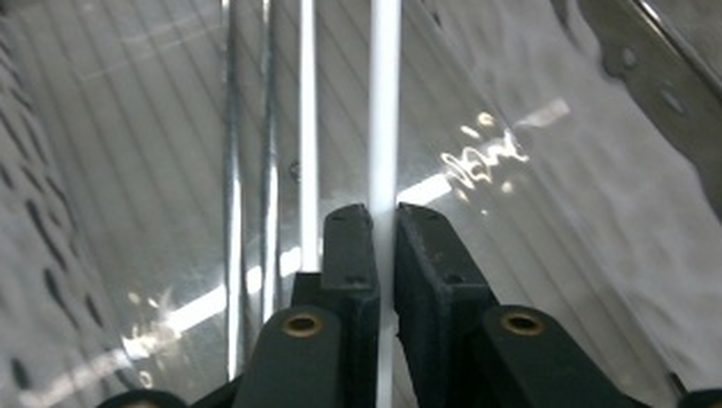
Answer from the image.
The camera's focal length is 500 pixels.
Query: I want to know how far the point at (x=175, y=30) is from the camera.
Result: 18.9cm
Query: Estimate how far the point at (x=175, y=30) lies from the white chopstick at (x=383, y=74) in the physical scene.
Result: 13.5cm
Query: Distance, the point at (x=420, y=255) to the point at (x=205, y=246)?
Result: 10.2cm
Query: is the white chopstick at (x=383, y=74) nearer to camera compared to the point at (x=482, y=120)
Return a boolean.
Result: True
Query: What's the camera's distance to the point at (x=301, y=333)?
Result: 6.7cm
Query: What's farther from the viewpoint: the point at (x=205, y=246) or the point at (x=65, y=1)?
Result: The point at (x=65, y=1)
Query: Which is the more faraway one, the point at (x=420, y=255) or the point at (x=649, y=301)?
Result: The point at (x=649, y=301)
